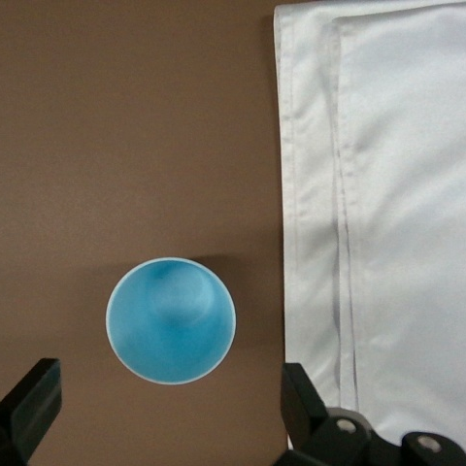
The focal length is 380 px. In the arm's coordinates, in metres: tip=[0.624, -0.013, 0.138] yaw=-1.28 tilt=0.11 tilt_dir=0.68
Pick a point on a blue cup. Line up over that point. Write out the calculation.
Blue cup: pixel (171, 310)
Spot straight below the gripper: (190, 316)
Error right in the picture ≈ -0.015 m
Error up in the picture ≈ 0.006 m
Picture right, in the arm's axes = (cos(yaw), sin(yaw)) = (cos(-1.28), sin(-1.28)) = (0.287, -0.958)
Picture up, in the arm's axes = (-sin(yaw), cos(yaw)) = (0.958, 0.287)
Move = error right * picture right + error up * picture up = -0.015 * (0.287, -0.958) + 0.006 * (0.958, 0.287) = (0.001, 0.016) m
Goal = tip + move = (0.624, -0.013) + (0.001, 0.016) = (0.625, 0.003) m
Distance to move = sqrt(0.001^2 + 0.016^2) = 0.016 m
Lined up to begin with (within 0.02 m)? 0.016 < 0.02, so yes
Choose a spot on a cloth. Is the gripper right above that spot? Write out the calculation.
Cloth: pixel (391, 96)
Spot straight below the gripper: (190, 316)
Error right in the picture ≈ 0.160 m
Error up in the picture ≈ 0.169 m
Picture right, in the arm's axes = (cos(yaw), sin(yaw)) = (cos(-1.28), sin(-1.28)) = (0.287, -0.958)
Picture up, in the arm's axes = (-sin(yaw), cos(yaw)) = (0.958, 0.287)
Move = error right * picture right + error up * picture up = 0.160 * (0.287, -0.958) + 0.169 * (0.958, 0.287) = (0.208, -0.105) m
Goal = tip + move = (0.624, -0.013) + (0.208, -0.105) = (0.832, -0.118) m
Distance to move = sqrt(0.208^2 + (-0.105)^2) = 0.233 m
Lined up (within 0.02 m)? 0.233 >= 0.02, so no
